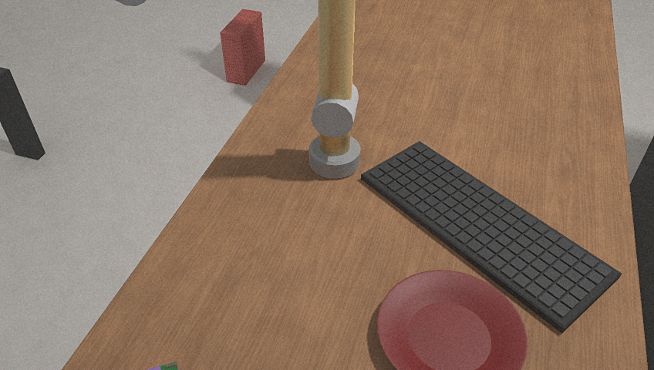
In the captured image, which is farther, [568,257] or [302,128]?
[302,128]

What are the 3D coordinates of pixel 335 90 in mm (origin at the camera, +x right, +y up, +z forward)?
(12, 132, 795)

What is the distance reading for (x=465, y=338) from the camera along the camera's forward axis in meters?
0.677

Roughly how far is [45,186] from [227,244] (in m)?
1.512

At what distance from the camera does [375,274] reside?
0.752 m

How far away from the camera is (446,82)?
109.3 cm

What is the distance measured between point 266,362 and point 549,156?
1.870ft

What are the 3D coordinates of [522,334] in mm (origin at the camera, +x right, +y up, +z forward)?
(226, -174, 661)

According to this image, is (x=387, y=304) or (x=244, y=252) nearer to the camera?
(x=387, y=304)

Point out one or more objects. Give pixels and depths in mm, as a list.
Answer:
- keyboard [494, 234]: 781 mm
- plate [450, 324]: 690 mm

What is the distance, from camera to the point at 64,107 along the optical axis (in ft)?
7.832

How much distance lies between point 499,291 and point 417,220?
0.525 feet

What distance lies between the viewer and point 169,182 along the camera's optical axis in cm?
204.8

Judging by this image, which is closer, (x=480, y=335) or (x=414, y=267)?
(x=480, y=335)

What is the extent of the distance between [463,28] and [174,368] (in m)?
0.951

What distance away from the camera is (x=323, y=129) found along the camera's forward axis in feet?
2.729

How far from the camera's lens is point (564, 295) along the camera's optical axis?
710 mm

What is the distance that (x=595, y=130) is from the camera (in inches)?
38.63
